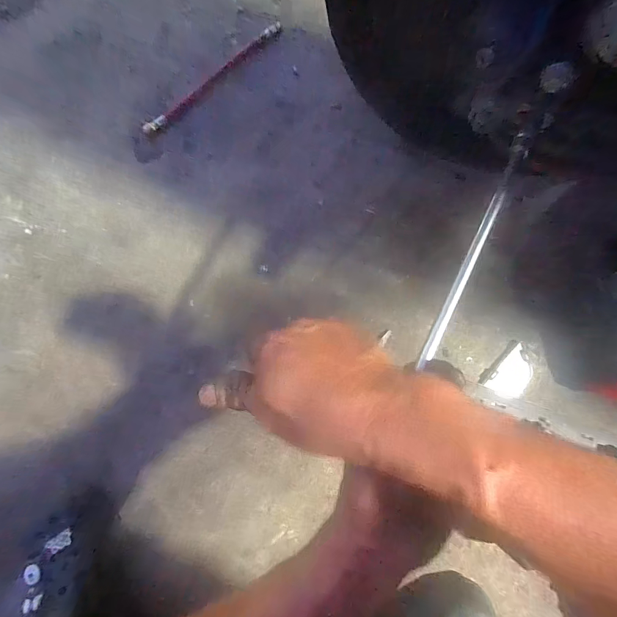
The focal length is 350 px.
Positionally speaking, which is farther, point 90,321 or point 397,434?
point 90,321

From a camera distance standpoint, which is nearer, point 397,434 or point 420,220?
point 397,434

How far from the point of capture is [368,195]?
587mm

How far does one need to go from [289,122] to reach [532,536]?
0.637 meters

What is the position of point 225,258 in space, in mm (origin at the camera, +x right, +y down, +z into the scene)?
(-128, -77, 547)

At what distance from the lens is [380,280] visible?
53.9cm

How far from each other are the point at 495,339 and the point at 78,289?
639mm

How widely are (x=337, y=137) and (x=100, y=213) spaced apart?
1.353ft

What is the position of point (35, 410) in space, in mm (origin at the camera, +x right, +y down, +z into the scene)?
(-384, 143, 496)

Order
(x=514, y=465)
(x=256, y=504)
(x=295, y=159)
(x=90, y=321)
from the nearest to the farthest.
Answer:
(x=514, y=465)
(x=256, y=504)
(x=90, y=321)
(x=295, y=159)

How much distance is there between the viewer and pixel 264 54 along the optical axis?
2.068ft

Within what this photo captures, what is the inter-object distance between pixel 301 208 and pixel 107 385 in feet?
1.321

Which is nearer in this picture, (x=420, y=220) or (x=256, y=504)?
(x=256, y=504)

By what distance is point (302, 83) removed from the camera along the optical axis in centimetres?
62.5

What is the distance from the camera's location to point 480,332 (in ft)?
1.788

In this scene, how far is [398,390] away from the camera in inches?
6.72

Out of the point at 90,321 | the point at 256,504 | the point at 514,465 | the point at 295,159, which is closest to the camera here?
the point at 514,465

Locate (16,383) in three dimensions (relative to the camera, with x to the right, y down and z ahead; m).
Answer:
(-0.409, 0.106, 0.495)

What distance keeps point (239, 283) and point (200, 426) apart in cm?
21.9

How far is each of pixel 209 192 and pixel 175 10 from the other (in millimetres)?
370

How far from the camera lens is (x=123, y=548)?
44.2 cm

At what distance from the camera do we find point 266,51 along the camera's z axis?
63.1cm

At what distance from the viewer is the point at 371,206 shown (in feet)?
1.898
